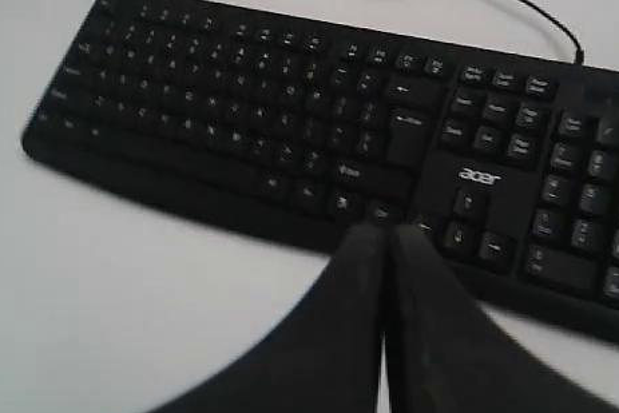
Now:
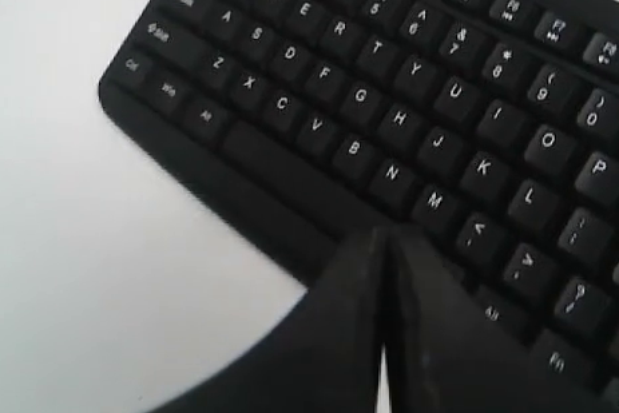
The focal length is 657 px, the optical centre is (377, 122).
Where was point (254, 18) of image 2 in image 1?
[121, 72]
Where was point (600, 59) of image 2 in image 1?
[311, 47]
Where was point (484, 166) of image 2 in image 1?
[260, 112]
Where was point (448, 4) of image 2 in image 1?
[234, 40]
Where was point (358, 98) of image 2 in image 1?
[188, 97]
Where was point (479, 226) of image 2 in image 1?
[260, 141]
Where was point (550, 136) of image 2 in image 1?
[291, 88]
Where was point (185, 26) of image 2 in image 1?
[76, 86]
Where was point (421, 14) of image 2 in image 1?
[219, 46]
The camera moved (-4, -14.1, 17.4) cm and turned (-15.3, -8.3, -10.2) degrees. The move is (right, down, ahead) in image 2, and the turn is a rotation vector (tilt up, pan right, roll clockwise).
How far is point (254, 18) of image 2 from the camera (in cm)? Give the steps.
In image 1: (121, 72)
Lens distortion: small
Without the rotation = (121, 72) rotated by (15.3, 8.3, 10.2) degrees = (241, -144)
Parallax in y = -144 - 18 = -162 px
Pixels from centre = -144 - 122 = -266 px
Depth = (focal length * move down - pixels from centre * move ahead) / parallax = (657 * (-14.1) - (-266) * 17.4) / (-162) = (-9263.7 - (-4628.4)) / (-162) = -4635.3 / (-162) = 28.6 cm
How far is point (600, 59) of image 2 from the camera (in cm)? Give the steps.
In image 1: (311, 47)
Lens distortion: small
Without the rotation = (311, 47) rotated by (15.3, 8.3, 10.2) degrees = (437, -143)
Parallax in y = -143 - 59 = -202 px
Pixels from centre = -143 - 122 = -265 px
Depth = (focal length * move down - pixels from centre * move ahead) / parallax = (657 * (-14.1) - (-265) * 17.4) / (-202) = (-9263.7 - (-4611)) / (-202) = -4652.7 / (-202) = 23.0 cm
